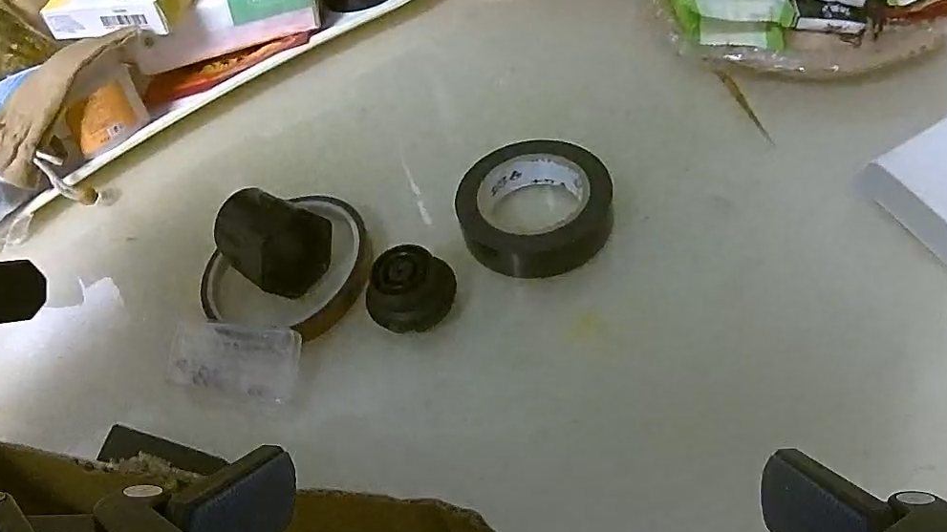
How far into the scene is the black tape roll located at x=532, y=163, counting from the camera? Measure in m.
0.349 m

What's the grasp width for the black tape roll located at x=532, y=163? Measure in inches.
2.8 in

